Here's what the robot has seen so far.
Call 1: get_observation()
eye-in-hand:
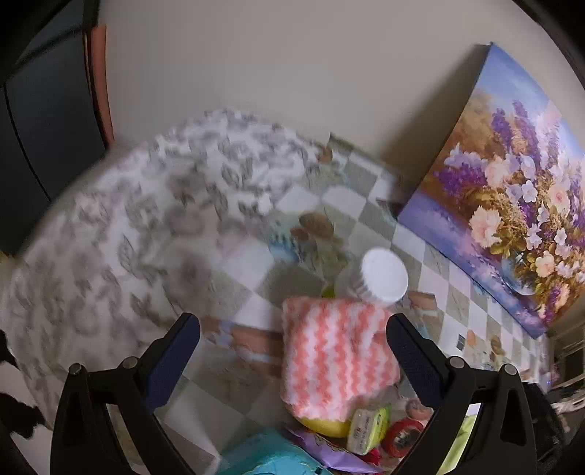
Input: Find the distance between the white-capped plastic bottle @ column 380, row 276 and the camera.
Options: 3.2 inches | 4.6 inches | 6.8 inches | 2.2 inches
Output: 6.8 inches
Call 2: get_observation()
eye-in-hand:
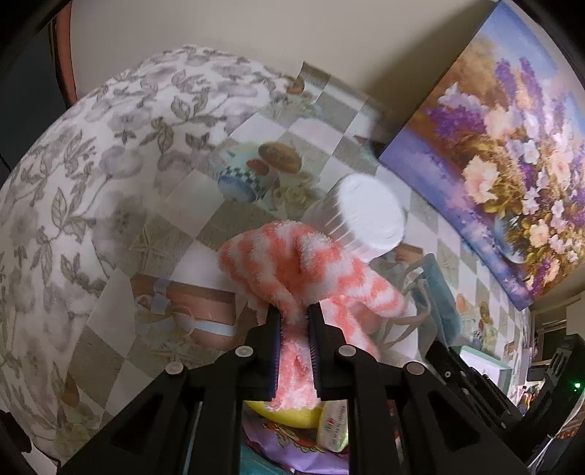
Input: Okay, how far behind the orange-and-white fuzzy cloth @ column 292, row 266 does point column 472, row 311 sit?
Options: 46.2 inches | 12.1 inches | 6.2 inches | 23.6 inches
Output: 6.2 inches
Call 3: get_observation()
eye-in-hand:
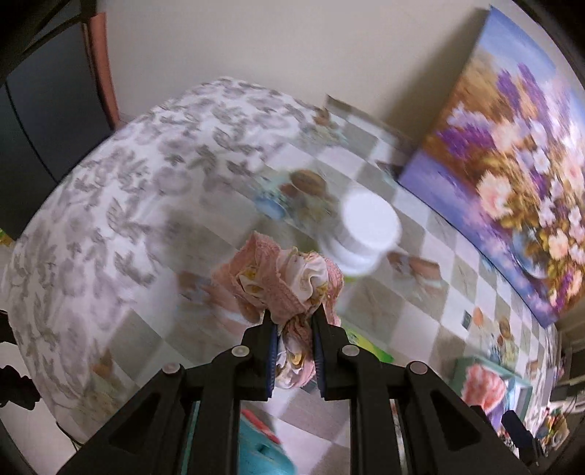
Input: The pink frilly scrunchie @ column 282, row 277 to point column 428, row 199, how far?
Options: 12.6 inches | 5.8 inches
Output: 12.6 inches
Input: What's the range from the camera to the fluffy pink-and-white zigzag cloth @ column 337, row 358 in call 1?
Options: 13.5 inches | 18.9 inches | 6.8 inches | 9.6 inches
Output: 6.8 inches
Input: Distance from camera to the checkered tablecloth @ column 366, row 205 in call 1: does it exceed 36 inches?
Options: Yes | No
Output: No
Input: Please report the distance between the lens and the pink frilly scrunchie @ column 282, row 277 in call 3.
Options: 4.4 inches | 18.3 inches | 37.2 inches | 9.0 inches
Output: 4.4 inches
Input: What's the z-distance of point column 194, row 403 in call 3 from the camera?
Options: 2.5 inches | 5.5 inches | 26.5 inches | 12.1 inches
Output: 2.5 inches
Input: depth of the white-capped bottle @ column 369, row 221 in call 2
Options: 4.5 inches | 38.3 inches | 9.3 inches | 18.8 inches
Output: 4.5 inches
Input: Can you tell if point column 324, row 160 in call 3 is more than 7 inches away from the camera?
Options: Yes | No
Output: Yes
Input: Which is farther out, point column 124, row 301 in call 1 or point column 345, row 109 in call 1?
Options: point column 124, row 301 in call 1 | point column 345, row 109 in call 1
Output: point column 345, row 109 in call 1
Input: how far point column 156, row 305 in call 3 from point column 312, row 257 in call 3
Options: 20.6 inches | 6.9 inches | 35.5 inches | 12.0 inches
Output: 6.9 inches
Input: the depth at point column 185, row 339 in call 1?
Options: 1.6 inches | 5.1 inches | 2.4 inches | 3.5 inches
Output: 3.5 inches
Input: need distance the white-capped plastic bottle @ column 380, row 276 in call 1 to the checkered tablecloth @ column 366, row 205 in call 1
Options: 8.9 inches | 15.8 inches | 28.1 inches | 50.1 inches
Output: 8.9 inches
